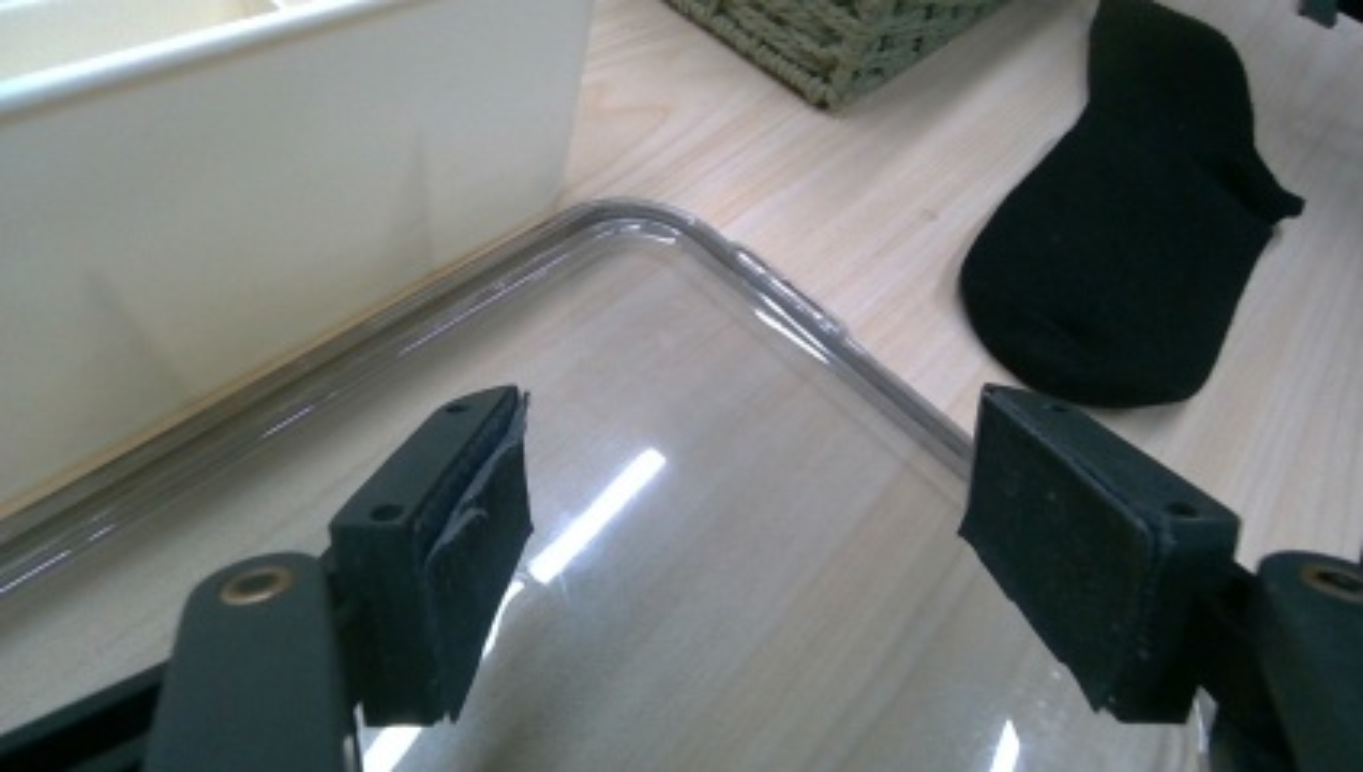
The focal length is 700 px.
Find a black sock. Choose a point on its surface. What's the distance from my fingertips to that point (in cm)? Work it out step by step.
Where the fingertips would meet: at (746, 426), depth ≈ 11.2 cm
Black sock: at (1123, 242), depth ≈ 23.3 cm
Ahead = object depth - fingertip depth = 23.3 - 11.2 = 12.1 cm
Right of the fingertips ≈ 13.9 cm
Down from the fingertips ≈ -5.5 cm
Straight-line distance = √(ahead² + right² + down²) = √(12.1² + 13.9² + (-5.5)²) = 19.2 cm
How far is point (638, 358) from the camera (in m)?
0.173
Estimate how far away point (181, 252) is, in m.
0.110
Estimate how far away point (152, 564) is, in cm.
12.7
